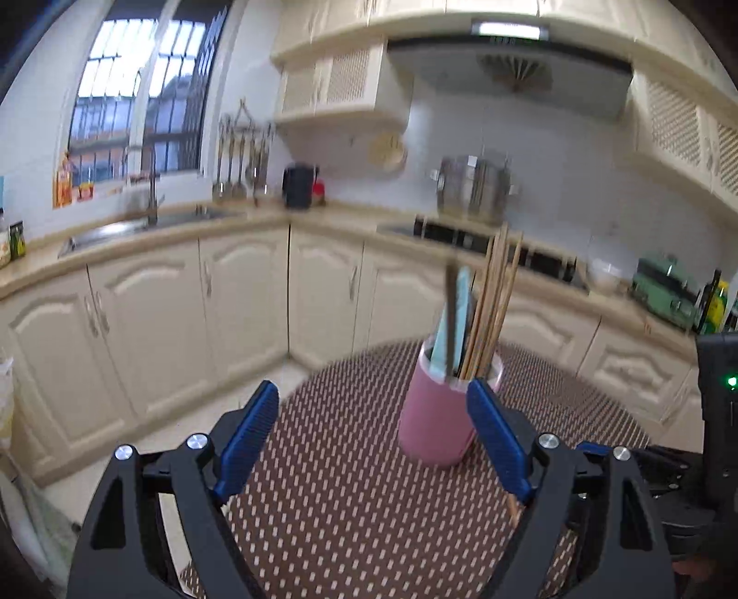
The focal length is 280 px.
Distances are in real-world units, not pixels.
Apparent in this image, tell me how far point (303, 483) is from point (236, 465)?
0.622ft

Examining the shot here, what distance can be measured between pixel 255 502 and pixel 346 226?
93.4 cm

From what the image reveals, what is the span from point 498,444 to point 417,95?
1.595 metres

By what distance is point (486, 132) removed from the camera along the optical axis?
1.056 m

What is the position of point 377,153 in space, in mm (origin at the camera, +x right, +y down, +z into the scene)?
(36, -845, 1391)

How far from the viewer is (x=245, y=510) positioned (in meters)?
0.182

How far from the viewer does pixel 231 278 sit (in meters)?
1.001

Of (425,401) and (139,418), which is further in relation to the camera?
(139,418)

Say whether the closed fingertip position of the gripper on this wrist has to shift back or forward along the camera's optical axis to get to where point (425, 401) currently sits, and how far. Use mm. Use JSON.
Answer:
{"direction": "forward", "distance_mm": 101}

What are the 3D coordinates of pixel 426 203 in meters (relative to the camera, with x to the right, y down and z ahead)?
(0.277, -0.529, 1.349)

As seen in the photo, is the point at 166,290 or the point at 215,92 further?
the point at 215,92

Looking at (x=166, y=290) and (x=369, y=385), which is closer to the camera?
(x=369, y=385)

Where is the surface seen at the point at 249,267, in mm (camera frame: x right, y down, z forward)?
(-488, -166, 1057)

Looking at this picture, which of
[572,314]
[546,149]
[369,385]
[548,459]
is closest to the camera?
[548,459]

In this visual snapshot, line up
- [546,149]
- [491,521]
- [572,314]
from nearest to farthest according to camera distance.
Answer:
[491,521] < [572,314] < [546,149]

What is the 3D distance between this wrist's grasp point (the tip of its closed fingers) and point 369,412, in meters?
0.210

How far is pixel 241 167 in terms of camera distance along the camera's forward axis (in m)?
1.337

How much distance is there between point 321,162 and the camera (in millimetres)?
1628

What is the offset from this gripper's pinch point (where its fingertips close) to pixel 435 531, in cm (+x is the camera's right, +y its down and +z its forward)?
(5.5, 15.9, 5.5)

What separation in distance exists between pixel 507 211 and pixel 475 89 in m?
0.617

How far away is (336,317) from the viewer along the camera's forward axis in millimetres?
1146

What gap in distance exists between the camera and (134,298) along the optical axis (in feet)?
2.214

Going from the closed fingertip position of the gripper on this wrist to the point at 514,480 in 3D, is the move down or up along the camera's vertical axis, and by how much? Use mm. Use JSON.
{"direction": "down", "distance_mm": 17}

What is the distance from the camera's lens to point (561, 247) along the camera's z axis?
3.371 ft

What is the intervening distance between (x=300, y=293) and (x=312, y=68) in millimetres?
1246

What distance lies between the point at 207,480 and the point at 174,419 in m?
1.236

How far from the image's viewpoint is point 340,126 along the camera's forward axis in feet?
4.618
